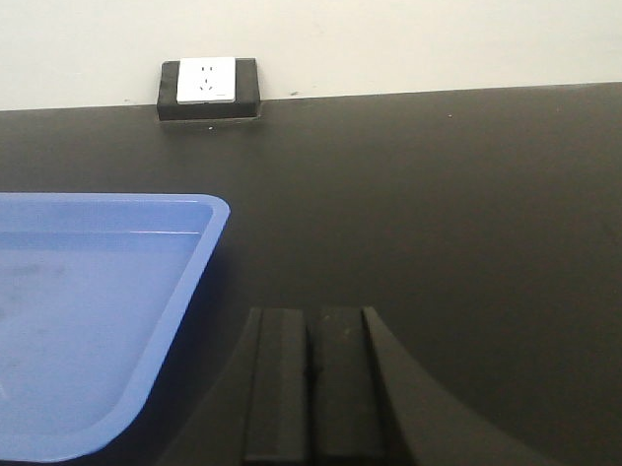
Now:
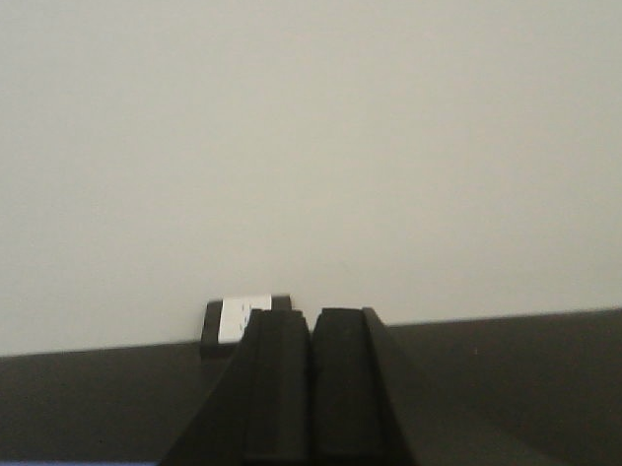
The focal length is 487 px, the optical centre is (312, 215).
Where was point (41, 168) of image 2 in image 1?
out of view
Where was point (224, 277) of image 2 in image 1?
[180, 33]
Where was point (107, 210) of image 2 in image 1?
out of view
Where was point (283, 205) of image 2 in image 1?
out of view
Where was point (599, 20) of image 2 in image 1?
out of view
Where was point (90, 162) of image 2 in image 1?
out of view
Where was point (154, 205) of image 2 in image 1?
out of view
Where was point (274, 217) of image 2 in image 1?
out of view
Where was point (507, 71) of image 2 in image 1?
out of view
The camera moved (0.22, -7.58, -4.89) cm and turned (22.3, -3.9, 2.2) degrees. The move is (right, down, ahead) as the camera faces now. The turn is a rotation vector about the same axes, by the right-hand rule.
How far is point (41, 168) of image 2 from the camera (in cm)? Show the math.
In image 1: out of view, so can't triangulate
Depth ~ 85.4 cm
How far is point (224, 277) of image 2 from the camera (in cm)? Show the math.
In image 1: (180, 33)
Lens distortion: small
Without the rotation = (180, 33) rotated by (-22.3, 3.9, -2.2) degrees = (219, 236)
Parallax in y = 236 - 277 = -41 px
Pixels from centre = 236 - 215 = 21 px
Depth = (focal length * move down - pixels from centre * move ahead) / parallax = (487 * (-7.58) - 21 * (-4.89)) / (-41) = (-3691.46 - (-102.69)) / (-41) = -3588.77 / (-41) = 87.5 cm
